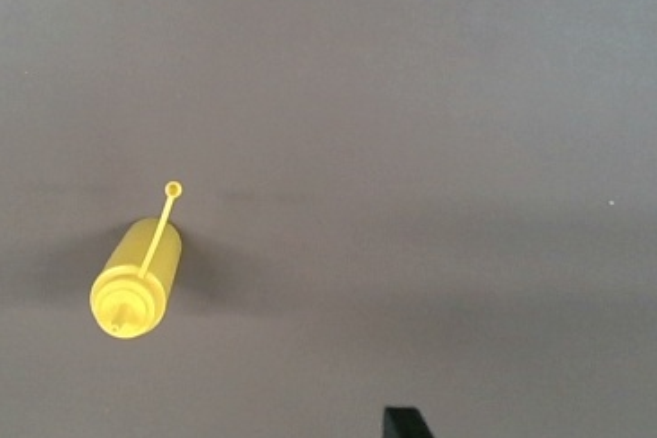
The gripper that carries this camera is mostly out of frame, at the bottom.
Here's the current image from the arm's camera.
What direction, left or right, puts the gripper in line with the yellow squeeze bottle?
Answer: left
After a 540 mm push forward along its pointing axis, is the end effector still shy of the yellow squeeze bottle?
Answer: no
